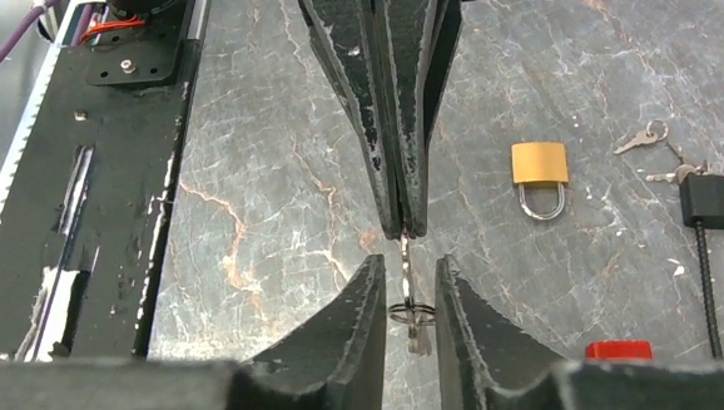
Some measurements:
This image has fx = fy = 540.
How far into the scene is pixel (73, 339), counting from the camera?
Answer: Close to 35.1 centimetres.
Report the point-to-point distance between pixel (653, 174) and pixel (172, 227).
Answer: Looks like 33.2 centimetres.
depth from camera for pixel (618, 126)
Answer: 37.7 centimetres from the camera.
Which is farther away in this picture, pixel (318, 327) or pixel (214, 205)?
Answer: Pixel (214, 205) sits farther back.
Is pixel (403, 339) nearer than 10 centimetres to the camera or not? Write 1 for yes and 0 for no.
Answer: 0
